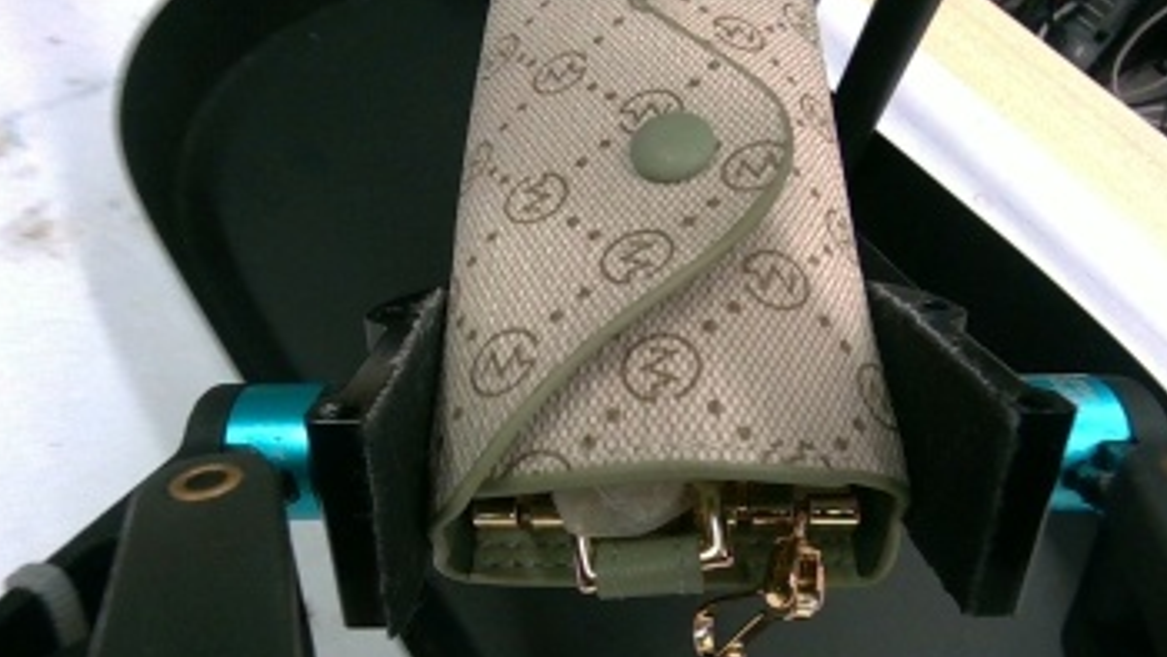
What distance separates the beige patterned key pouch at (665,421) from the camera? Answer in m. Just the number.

0.080

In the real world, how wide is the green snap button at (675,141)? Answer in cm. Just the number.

1.1

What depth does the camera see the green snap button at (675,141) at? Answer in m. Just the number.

0.093

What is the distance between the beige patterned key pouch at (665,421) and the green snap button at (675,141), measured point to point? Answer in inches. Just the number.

1.5

